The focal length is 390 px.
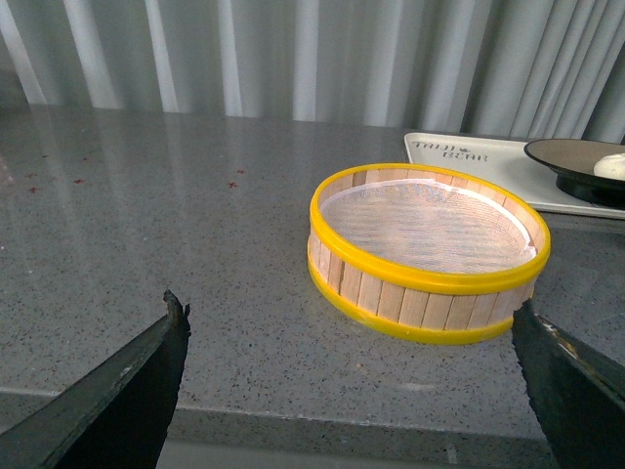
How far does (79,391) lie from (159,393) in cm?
1.8

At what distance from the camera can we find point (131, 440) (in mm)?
74

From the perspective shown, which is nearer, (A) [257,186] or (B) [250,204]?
(B) [250,204]

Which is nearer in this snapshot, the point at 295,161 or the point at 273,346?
the point at 273,346

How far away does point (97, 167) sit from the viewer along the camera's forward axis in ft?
1.869

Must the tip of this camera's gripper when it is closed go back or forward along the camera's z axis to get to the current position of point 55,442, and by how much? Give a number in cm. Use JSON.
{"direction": "back", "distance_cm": 4.4}

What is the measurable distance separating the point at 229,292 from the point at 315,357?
0.105 metres

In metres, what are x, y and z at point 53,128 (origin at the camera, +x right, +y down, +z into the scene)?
(-0.477, -0.207, 0.711)

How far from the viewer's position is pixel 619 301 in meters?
0.369

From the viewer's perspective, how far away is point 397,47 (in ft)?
2.342

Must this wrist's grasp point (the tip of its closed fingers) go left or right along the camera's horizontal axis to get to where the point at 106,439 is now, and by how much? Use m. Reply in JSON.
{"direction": "left", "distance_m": 0.044}

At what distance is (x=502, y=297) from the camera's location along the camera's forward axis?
295mm

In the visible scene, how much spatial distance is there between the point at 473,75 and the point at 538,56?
4.44 inches

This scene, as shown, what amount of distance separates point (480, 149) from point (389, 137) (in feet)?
0.561

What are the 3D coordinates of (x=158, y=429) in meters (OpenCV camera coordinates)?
(-0.033, 0.041, 0.084)

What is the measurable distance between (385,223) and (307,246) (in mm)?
86

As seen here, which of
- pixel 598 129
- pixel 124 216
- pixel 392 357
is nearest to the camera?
pixel 392 357

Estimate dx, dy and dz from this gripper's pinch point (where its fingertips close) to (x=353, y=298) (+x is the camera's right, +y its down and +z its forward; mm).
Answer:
(25, 26, 220)

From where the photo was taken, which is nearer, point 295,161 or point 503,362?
point 503,362

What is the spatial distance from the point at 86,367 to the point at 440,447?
0.822 ft

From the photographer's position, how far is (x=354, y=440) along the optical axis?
25.5 centimetres

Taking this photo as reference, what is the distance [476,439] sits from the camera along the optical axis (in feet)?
0.816

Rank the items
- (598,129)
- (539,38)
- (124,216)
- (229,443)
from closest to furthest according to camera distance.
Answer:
(229,443) → (124,216) → (539,38) → (598,129)

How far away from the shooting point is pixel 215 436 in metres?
0.263

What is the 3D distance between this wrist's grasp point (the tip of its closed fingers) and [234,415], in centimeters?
18.7

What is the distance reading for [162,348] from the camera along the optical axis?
82 mm

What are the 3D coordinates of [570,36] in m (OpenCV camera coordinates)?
(0.457, -0.360, 0.682)
